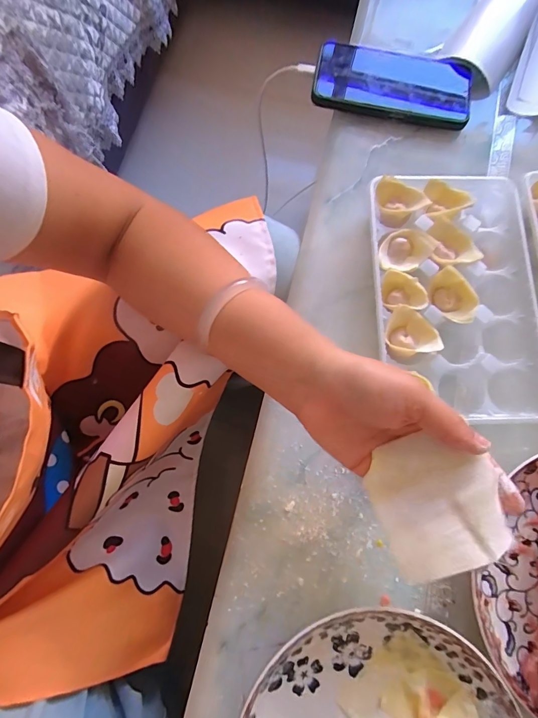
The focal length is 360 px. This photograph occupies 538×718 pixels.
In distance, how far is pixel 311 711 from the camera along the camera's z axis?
260mm

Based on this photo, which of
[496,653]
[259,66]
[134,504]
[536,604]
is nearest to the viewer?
[496,653]

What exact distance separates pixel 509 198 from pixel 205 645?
473 mm

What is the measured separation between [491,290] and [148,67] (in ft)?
2.835

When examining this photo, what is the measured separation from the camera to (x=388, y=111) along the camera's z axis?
37.4cm

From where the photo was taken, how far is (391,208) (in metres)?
0.333

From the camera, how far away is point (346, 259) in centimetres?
34.2

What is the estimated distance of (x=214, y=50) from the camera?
116.4 centimetres

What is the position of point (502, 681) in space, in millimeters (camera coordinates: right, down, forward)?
(160, 220, 246)

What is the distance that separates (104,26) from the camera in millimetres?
621

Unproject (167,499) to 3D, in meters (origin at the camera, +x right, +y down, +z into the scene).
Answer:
(-0.128, 0.177, 0.454)

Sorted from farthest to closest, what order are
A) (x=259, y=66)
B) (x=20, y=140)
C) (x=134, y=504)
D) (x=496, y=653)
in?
(x=259, y=66) → (x=134, y=504) → (x=496, y=653) → (x=20, y=140)

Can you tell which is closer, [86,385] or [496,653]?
[496,653]

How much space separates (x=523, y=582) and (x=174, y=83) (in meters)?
1.465

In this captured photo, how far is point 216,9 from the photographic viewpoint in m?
1.044

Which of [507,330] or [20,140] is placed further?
[507,330]

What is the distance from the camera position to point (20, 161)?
20.8 cm

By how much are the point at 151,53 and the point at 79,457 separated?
33.45 inches

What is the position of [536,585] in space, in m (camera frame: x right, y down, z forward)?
(0.210, 0.177, 0.283)

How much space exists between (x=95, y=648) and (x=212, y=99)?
4.488 feet

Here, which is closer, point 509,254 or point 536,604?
point 536,604

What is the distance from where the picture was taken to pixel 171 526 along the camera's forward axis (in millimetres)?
454

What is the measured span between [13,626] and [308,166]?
631 millimetres
